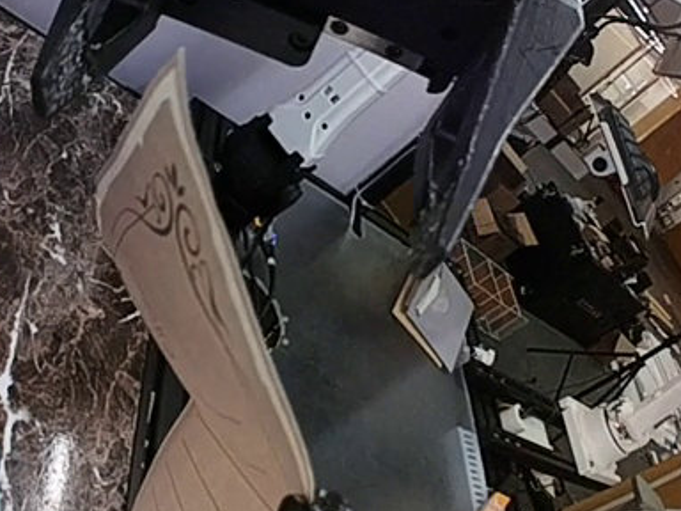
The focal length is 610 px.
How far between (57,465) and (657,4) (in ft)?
2.785

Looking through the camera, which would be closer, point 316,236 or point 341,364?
point 341,364

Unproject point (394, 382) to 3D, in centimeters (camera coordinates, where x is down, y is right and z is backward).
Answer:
(15.8, 6.8, -75.0)

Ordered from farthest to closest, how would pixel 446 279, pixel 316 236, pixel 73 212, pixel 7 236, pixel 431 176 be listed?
pixel 446 279 > pixel 316 236 > pixel 73 212 > pixel 7 236 > pixel 431 176

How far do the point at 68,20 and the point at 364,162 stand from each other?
77.8 cm

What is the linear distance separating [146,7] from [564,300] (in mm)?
3768

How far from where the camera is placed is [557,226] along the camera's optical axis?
358.6cm

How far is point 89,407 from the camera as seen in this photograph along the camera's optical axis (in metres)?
0.431

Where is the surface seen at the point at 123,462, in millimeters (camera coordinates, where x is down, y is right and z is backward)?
(160, -162, -427)

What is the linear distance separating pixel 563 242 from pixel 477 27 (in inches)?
141.87

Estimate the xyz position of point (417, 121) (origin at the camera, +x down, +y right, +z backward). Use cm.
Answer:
(-18.7, 11.0, -84.1)

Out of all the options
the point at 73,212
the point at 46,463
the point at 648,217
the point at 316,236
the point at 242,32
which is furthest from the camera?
the point at 316,236

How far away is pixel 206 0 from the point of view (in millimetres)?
176

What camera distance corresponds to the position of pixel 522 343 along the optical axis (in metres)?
3.354

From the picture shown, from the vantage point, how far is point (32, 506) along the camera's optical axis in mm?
352

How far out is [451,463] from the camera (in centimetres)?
74.1

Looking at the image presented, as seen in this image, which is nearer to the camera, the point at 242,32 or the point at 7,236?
the point at 242,32

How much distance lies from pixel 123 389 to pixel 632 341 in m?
4.207

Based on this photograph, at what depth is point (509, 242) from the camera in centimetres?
354.5

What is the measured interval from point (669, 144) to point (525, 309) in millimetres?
3134

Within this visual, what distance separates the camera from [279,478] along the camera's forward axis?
0.318 feet

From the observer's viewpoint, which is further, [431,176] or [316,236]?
[316,236]

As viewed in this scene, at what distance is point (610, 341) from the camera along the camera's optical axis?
394.1cm
